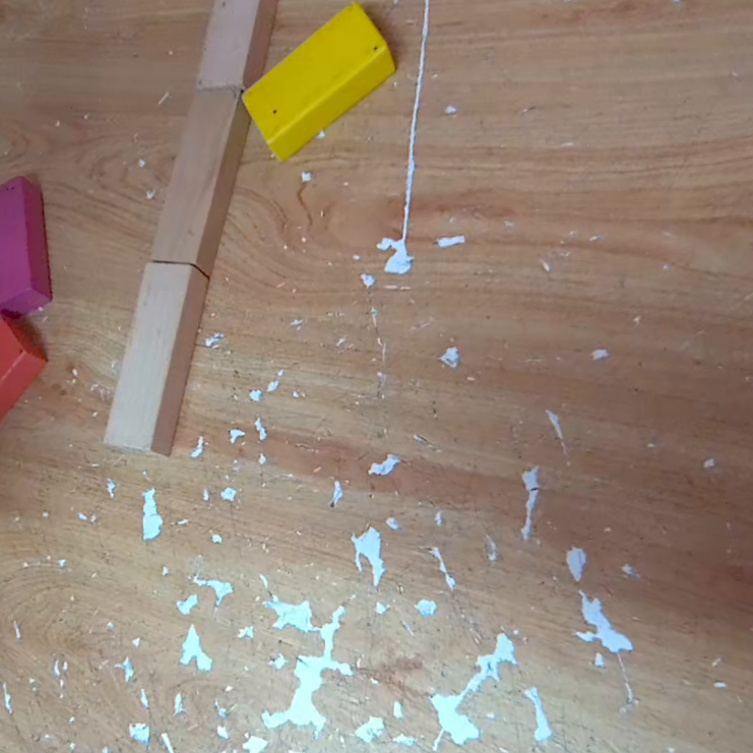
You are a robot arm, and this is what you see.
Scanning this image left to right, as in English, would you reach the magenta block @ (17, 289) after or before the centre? Before.
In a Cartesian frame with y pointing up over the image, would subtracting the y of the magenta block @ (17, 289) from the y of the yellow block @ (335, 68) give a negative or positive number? Positive.
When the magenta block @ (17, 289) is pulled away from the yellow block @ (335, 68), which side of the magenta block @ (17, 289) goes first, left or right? Left.
